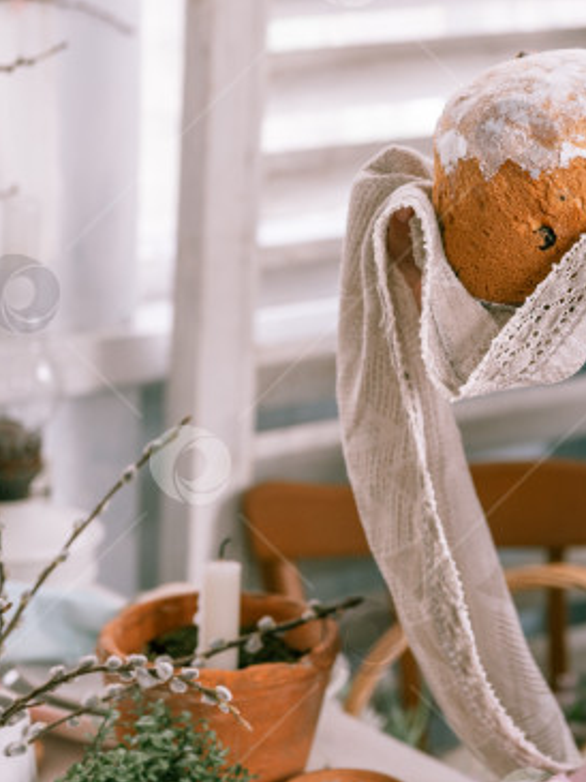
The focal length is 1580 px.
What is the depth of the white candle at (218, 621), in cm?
110.8
